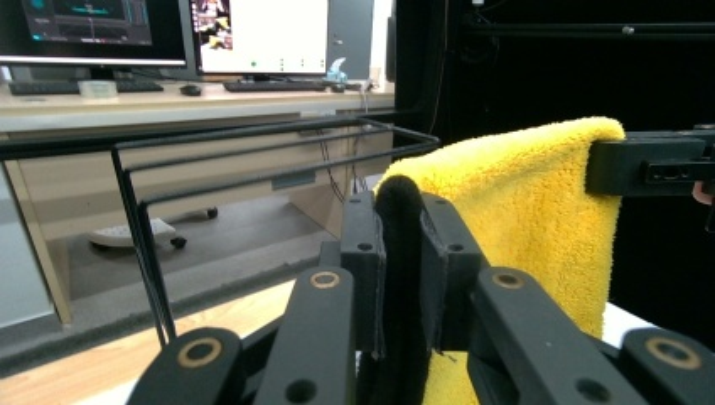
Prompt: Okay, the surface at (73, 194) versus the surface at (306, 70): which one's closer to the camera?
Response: The surface at (73, 194).

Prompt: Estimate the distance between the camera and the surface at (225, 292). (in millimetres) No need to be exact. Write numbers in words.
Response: One thousand four hundred seventy-five millimetres.

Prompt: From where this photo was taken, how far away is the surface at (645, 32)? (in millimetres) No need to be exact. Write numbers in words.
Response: Nine hundred sixty-one millimetres.

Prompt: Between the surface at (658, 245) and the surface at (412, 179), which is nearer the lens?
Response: The surface at (412, 179).

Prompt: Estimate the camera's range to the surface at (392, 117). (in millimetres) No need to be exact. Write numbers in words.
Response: One thousand three hundred ninety-one millimetres.

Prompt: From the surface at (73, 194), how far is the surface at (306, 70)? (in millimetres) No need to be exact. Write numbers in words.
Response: One thousand ninety-five millimetres.

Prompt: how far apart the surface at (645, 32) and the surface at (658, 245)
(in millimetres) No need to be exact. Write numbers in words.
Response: Five hundred eighty-two millimetres.

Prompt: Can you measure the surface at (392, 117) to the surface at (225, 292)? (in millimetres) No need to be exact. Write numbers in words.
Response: Nine hundred sixty-one millimetres.

